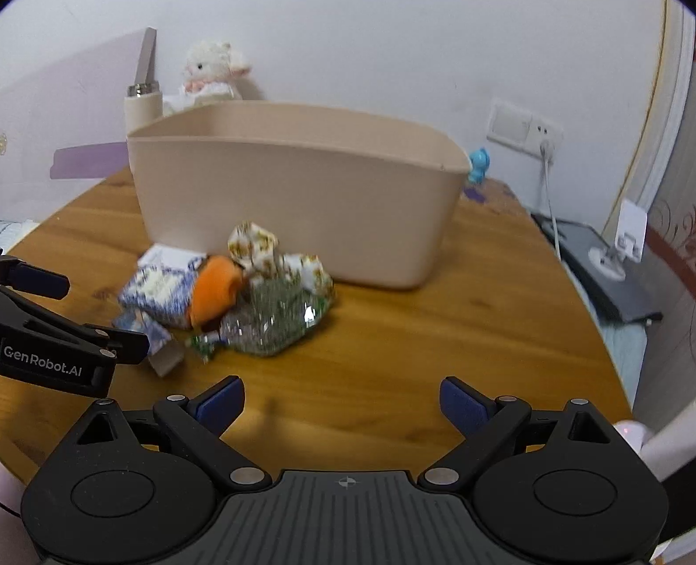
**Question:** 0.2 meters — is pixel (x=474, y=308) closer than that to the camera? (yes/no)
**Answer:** no

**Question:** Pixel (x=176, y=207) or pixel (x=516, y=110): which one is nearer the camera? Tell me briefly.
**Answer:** Between pixel (x=176, y=207) and pixel (x=516, y=110), the one that comes first in depth is pixel (x=176, y=207).

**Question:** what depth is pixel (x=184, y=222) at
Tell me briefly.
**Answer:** The distance from the camera to pixel (x=184, y=222) is 0.249 meters.

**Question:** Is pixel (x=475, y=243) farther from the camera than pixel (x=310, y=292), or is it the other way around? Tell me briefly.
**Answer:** Given pixel (x=475, y=243) and pixel (x=310, y=292), the farther one from the lens is pixel (x=475, y=243).

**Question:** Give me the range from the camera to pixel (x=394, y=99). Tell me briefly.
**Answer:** Measured from the camera, pixel (x=394, y=99) is 0.596 meters away.

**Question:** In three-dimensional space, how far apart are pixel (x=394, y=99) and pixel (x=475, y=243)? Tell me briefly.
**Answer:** Taking depth into account, pixel (x=394, y=99) and pixel (x=475, y=243) are 0.392 meters apart.

